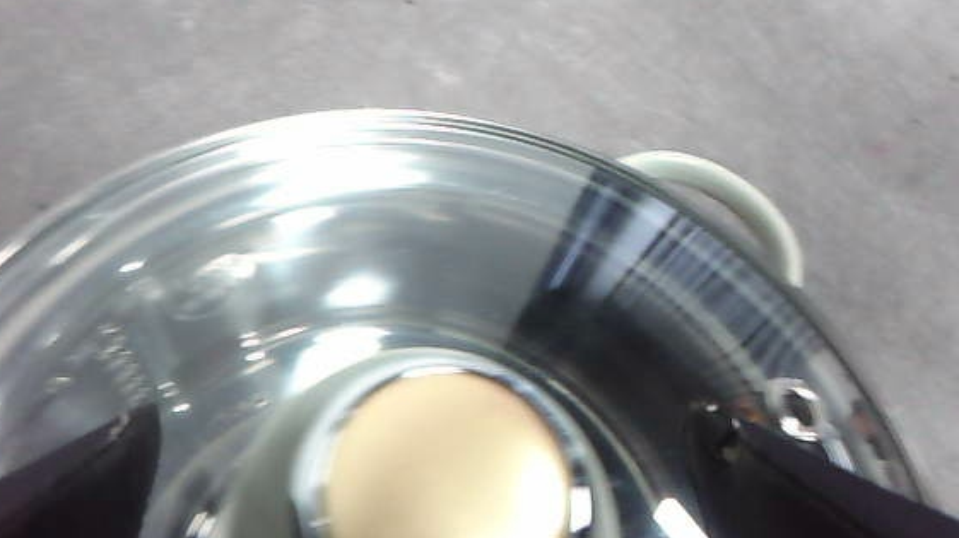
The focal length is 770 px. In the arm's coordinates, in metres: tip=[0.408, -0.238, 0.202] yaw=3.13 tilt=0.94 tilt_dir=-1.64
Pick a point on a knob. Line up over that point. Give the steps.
Knob: pixel (447, 499)
Going straight down, the gripper lands at: (424, 425)
Offset right in the image ~ 0.003 m
Offset up in the image ~ -0.014 m
Image right, in the arm's axes = (cos(yaw), sin(yaw)) = (cos(3.13), sin(3.13)) = (-1.000, 0.012)
Image up, in the arm's axes = (-sin(yaw), cos(yaw)) = (-0.012, -1.000)
Move = offset right * image right + offset up * image up = 0.003 * (-1.000, 0.012) + (-0.014) * (-0.012, -1.000) = (-0.003, 0.014) m
New position = tip + move = (0.408, -0.238) + (-0.003, 0.014) = (0.405, -0.224) m
Length of the move = sqrt((-0.003)**2 + 0.014**2) = 0.014 m
Lined up to begin with (within 0.02 m)? 0.014 < 0.02, so yes
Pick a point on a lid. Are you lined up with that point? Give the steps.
Lid: pixel (294, 236)
Going straight down, the gripper lands at: (424, 425)
Offset right in the image ~ -0.033 m
Offset up in the image ~ 0.081 m
Image right, in the arm's axes = (cos(yaw), sin(yaw)) = (cos(3.13), sin(3.13)) = (-1.000, 0.012)
Image up, in the arm's axes = (-sin(yaw), cos(yaw)) = (-0.012, -1.000)
Move = offset right * image right + offset up * image up = -0.033 * (-1.000, 0.012) + 0.081 * (-0.012, -1.000) = (0.032, -0.081) m
New position = tip + move = (0.408, -0.238) + (0.032, -0.081) = (0.440, -0.319) m
Length of the move = sqrt(0.032**2 + (-0.081)**2) = 0.087 m
Lined up (within 0.02 m)? 0.087 >= 0.02, so no
